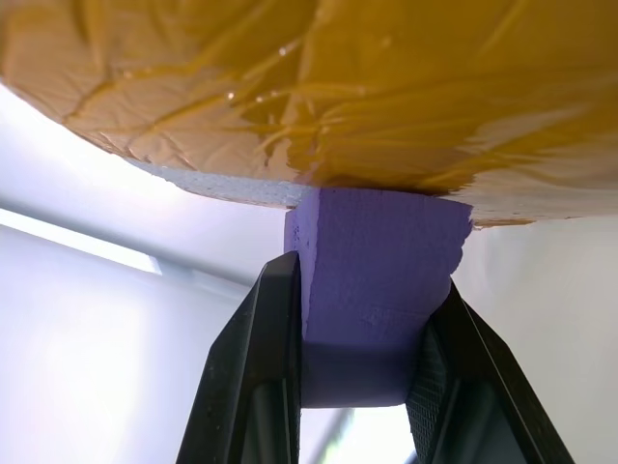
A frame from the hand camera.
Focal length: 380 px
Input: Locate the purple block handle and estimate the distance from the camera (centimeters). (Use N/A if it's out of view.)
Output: x=377, y=291, 6.6 cm
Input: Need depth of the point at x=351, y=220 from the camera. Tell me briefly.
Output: Depth: 6.2 cm.
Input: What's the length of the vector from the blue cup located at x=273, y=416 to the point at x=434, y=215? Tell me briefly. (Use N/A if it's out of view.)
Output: N/A
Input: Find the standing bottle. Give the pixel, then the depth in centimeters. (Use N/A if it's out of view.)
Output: N/A
